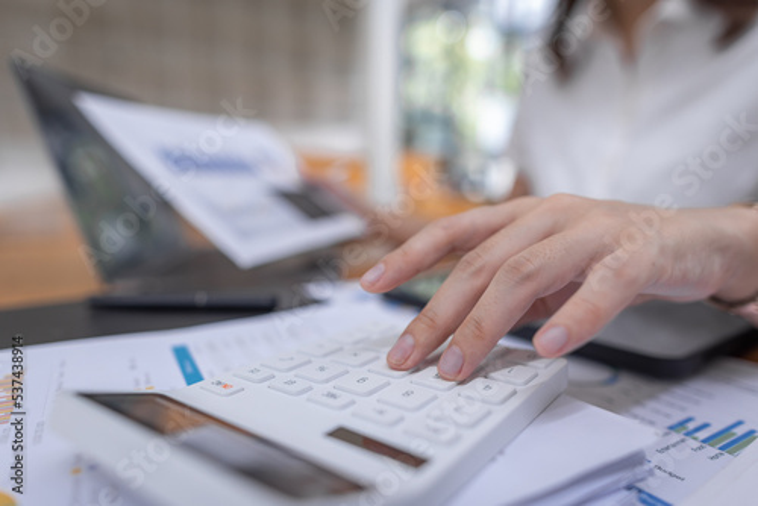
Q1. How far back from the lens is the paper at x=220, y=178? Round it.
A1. 47 centimetres

